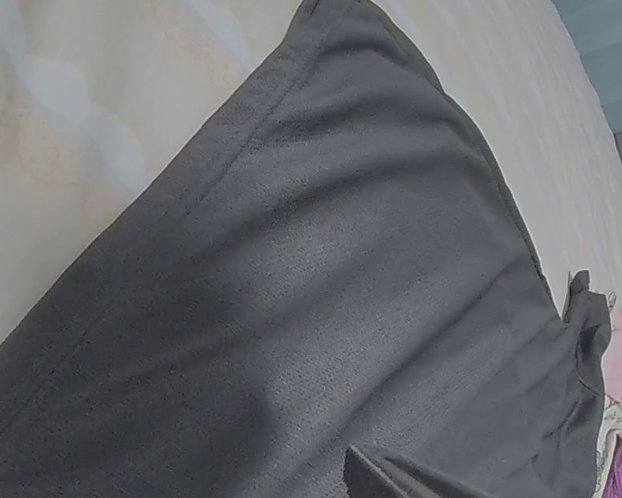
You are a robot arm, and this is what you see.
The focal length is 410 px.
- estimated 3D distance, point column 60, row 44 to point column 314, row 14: 0.132 m.
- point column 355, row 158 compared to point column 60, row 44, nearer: Point column 60, row 44.
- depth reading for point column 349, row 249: 0.185 m.
